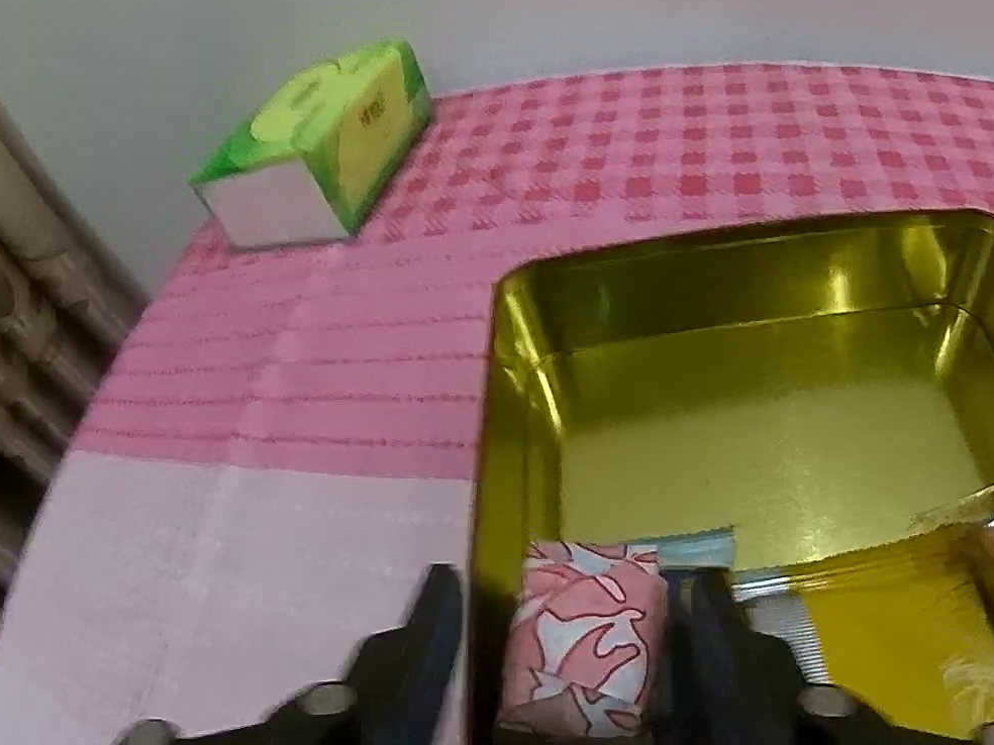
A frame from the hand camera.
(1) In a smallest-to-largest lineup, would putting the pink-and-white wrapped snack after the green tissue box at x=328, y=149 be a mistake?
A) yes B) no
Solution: A) yes
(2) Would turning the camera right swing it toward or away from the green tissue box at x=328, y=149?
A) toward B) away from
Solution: B) away from
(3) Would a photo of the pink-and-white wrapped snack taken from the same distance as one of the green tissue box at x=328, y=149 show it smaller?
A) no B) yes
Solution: B) yes
